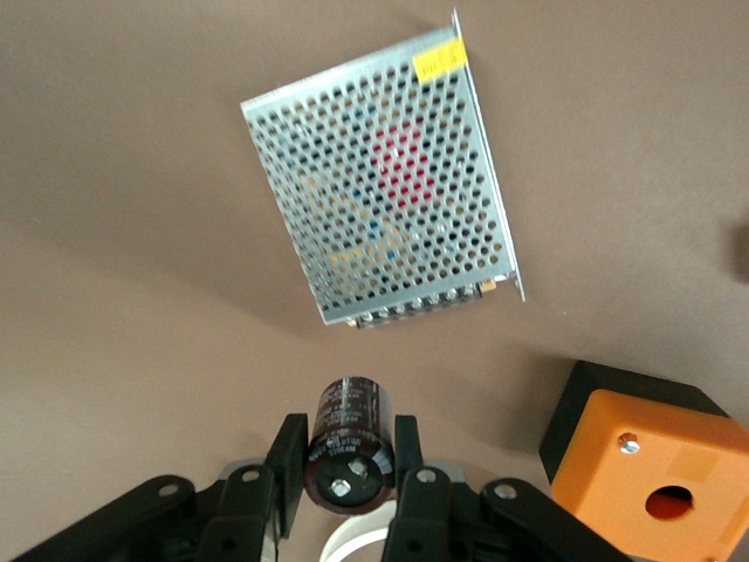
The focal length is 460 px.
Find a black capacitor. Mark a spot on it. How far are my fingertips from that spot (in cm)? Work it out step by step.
Where the fingertips would meet: pixel (349, 457), depth ≈ 16.4 cm
Black capacitor: pixel (349, 471), depth ≈ 14.5 cm
Ahead = object depth - fingertip depth = 14.5 - 16.4 = -1.9 cm
Right of the fingertips ≈ 0.1 cm
Down from the fingertips ≈ -0.3 cm
Straight-line distance = sqrt(ahead^2 + right^2 + down^2) = sqrt((-1.9)^2 + 0.1^2 + (-0.3)^2) = 1.9 cm
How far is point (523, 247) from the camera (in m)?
0.242
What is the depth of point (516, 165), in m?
0.229
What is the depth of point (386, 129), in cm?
19.1
